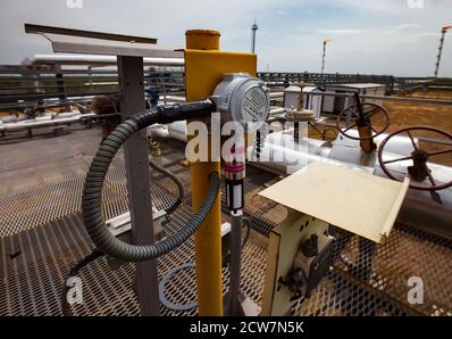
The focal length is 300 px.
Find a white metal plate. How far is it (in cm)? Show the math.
Location: (343, 198)
Edges: (261, 191), (399, 209)
Apparent span = √((399 - 261)² + (209 - 191)²) = 139 px
True span ≈ 44.2 cm
Distance = focal length × true span / apparent span = 300 × 44.2 / 139 = 95.4 cm
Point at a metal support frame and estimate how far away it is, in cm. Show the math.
Location: (136, 142)
Edges: (105, 33), (157, 313)
Apparent span = √((157 - 105)² + (313 - 33)²) = 285 px
True span ≈ 78.4 cm
Distance = focal length × true span / apparent span = 300 × 78.4 / 285 = 82.5 cm
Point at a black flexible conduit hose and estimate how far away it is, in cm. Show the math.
Location: (101, 173)
Edges: (111, 256), (173, 106)
Apparent span = √((173 - 111)² + (256 - 106)²) = 162 px
True span ≈ 34.2 cm
Distance = focal length × true span / apparent span = 300 × 34.2 / 162 = 63.3 cm
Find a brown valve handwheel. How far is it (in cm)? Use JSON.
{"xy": [423, 158], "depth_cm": 171.1}
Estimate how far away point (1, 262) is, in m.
1.562
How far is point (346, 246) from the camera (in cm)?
178.5
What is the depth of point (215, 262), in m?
1.019
